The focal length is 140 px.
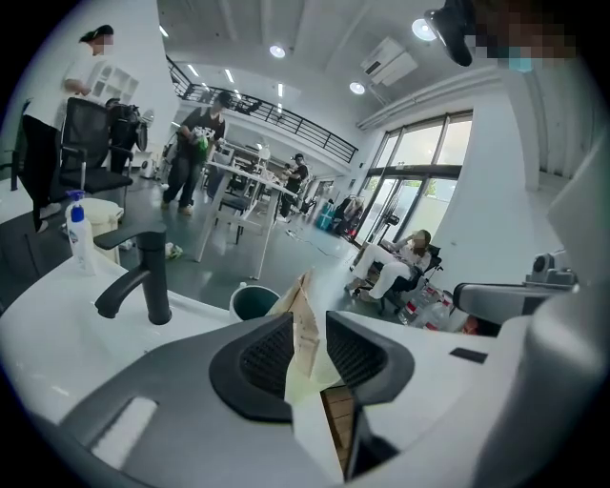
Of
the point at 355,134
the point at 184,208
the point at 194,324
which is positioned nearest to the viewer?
the point at 194,324

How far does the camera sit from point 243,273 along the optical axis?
110.8 centimetres

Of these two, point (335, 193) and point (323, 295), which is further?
point (335, 193)

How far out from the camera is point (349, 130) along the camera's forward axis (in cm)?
473.8

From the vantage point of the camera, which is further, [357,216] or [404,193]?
[357,216]

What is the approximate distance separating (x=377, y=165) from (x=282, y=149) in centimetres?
364.8

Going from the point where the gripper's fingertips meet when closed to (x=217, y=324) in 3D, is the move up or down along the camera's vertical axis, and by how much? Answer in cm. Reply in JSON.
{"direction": "down", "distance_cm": 10.3}

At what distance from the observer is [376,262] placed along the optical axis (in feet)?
5.21

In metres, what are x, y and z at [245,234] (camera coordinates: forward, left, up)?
(1.753, 0.777, 0.094)

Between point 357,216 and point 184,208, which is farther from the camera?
point 357,216

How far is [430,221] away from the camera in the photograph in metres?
2.33

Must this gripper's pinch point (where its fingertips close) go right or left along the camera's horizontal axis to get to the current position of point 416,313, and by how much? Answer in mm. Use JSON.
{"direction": "right", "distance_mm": 1194}

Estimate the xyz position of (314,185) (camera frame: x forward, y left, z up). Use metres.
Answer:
(6.987, -0.384, 2.884)

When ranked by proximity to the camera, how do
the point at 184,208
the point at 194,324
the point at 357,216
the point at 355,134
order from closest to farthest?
the point at 194,324 → the point at 184,208 → the point at 357,216 → the point at 355,134

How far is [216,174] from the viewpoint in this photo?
3.586 feet

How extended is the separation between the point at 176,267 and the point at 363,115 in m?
7.02

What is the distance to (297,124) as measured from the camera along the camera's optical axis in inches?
179.21

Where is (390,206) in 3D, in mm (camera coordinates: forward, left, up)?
(3373, -2171, 934)

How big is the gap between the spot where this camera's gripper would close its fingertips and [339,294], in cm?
150.7

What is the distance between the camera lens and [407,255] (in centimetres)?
150.8

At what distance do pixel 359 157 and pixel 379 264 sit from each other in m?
4.90

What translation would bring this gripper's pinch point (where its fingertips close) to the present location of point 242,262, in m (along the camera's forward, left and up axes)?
(1.121, 0.584, -0.130)

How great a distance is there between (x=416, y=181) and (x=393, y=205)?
32.98 inches

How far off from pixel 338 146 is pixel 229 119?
13.790ft

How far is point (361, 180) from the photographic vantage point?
181.06 inches

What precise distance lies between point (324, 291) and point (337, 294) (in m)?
0.16

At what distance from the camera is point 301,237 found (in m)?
2.70
